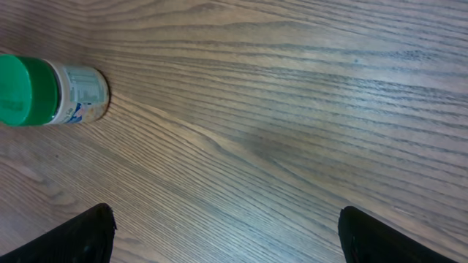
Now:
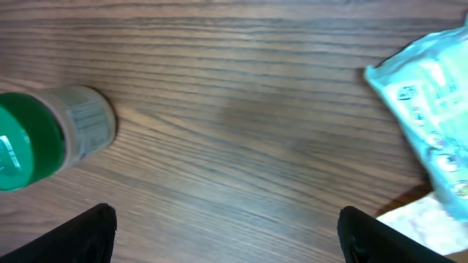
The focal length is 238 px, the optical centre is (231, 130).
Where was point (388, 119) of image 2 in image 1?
out of view
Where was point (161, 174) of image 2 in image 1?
[263, 219]
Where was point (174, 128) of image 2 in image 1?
[290, 175]
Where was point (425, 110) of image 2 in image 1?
out of view
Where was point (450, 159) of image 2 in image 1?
out of view
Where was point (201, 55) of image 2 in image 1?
[336, 111]
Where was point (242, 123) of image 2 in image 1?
[368, 184]
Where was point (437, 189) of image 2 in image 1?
out of view
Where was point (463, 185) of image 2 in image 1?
out of view
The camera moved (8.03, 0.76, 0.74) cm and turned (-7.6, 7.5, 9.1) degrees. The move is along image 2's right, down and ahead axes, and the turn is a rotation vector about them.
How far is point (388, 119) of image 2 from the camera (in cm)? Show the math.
Match in image 1: out of view, so can't triangulate
Depth by eye ≈ 17.7 cm
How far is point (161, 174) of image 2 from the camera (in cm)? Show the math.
Match in image 1: (263, 219)
Lens distortion: small
With the camera's turn undone = (263, 219) rotated by (7.6, -7.5, -9.1) degrees = (242, 180)
Disparity in x = 242 - 161 = 81 px
Pixels from centre = 242 - 231 = 11 px
Depth = (focal length * move right - pixels from centre * move ahead) / disparity = (238 * 8.03 - 11 * 0.74) / 81 = (1911.14 - 8.14) / 81 = 1903 / 81 = 23.5 cm
